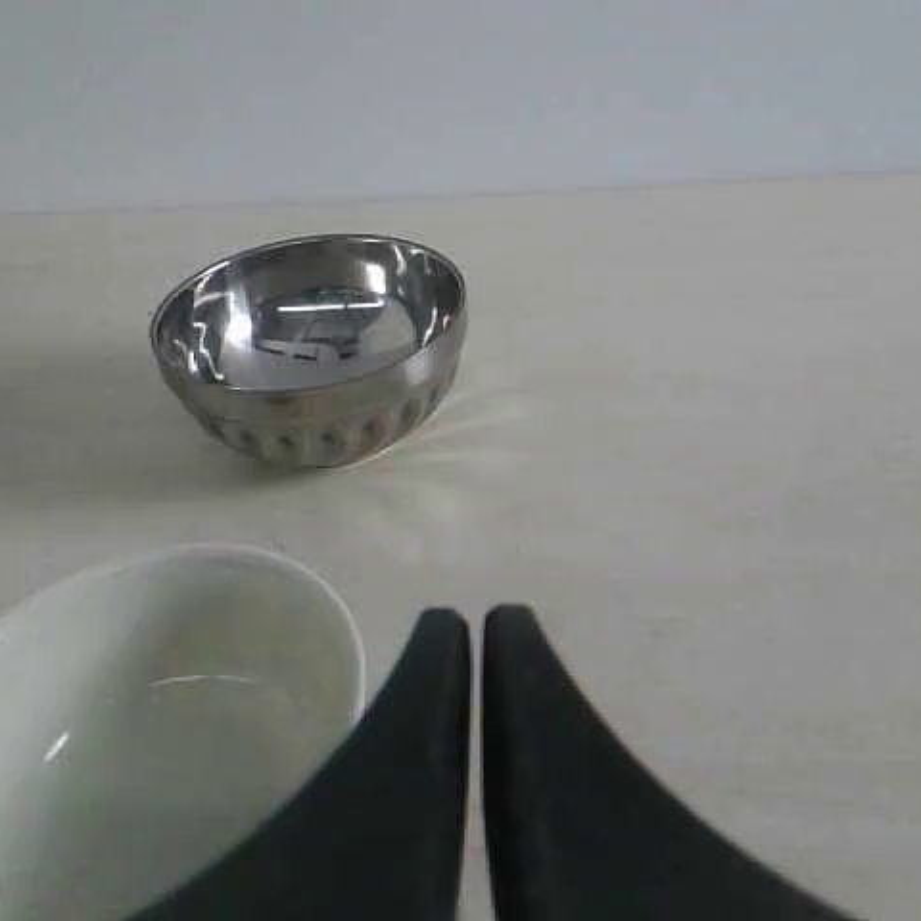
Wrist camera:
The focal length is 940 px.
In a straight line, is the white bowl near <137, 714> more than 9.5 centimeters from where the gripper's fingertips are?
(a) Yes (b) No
(a) Yes

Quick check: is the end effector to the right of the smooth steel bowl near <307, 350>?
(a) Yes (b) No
(a) Yes

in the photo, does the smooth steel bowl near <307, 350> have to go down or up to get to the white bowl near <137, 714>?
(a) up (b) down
(b) down

